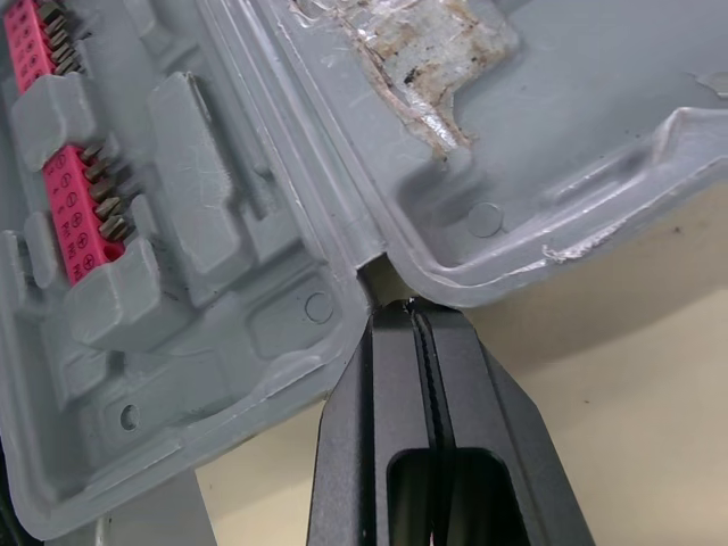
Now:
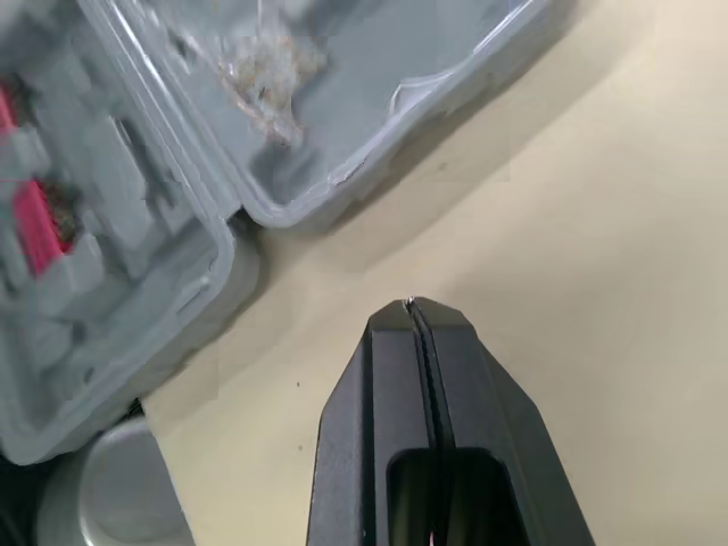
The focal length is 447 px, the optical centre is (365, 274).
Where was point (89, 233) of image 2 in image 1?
[143, 238]
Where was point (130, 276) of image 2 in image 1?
[193, 302]
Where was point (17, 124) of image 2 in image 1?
[54, 64]
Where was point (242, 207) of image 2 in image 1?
[385, 254]
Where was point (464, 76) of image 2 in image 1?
out of view
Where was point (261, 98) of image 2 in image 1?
[408, 82]
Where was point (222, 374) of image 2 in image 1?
[309, 460]
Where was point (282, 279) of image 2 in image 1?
hidden
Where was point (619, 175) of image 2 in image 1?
out of view
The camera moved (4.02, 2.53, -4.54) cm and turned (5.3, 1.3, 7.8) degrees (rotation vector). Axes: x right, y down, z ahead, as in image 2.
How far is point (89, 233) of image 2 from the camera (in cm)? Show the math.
In image 1: (143, 238)
Lens distortion: small
Corrected for the turn = (143, 238) rotated by (-5.3, -1.3, -7.8) degrees = (130, 311)
Parallax in y = 311 − 233 = 78 px
Pixels from centre = 311 − 274 = 37 px
Depth = (focal length × move down − pixels from centre × move ahead) ÷ parallax = (447 × 2.53 − 37 × (-4.54)) ÷ 78 = (1130.91 − (-167.98)) ÷ 78 = 1298.89 ÷ 78 = 16.7 cm
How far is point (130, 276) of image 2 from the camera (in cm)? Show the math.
In image 1: (193, 302)
Lens distortion: small
Corrected for the turn = (193, 302) rotated by (-5.3, -1.3, -7.8) degrees = (187, 369)
Parallax in y = 369 − 276 = 93 px
Pixels from centre = 369 − 274 = 95 px
Depth = (focal length × move down − pixels from centre × move ahead) ÷ parallax = (447 × 2.53 − 95 × (-4.54)) ÷ 93 = (1130.91 − (-431.3)) ÷ 93 = 1562.21 ÷ 93 = 16.8 cm
